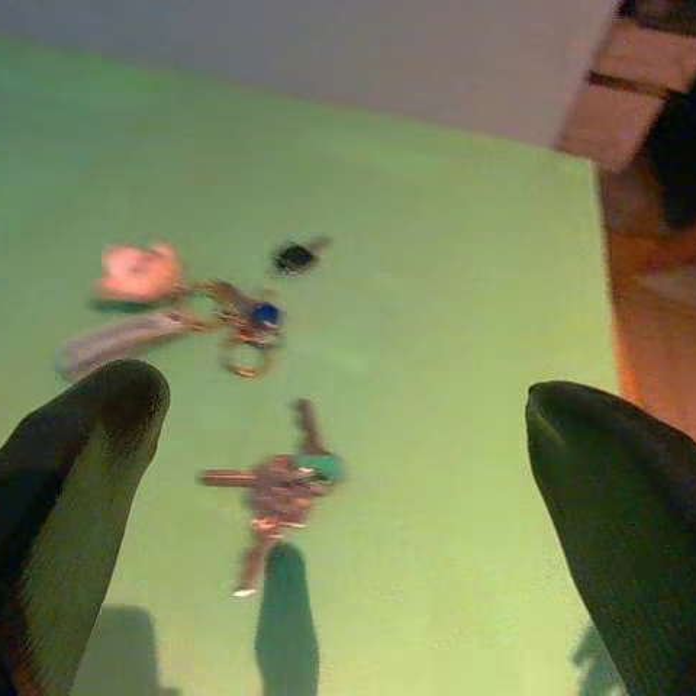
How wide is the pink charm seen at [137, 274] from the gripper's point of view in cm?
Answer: 3.7 cm
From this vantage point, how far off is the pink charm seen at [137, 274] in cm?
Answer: 28.2 cm
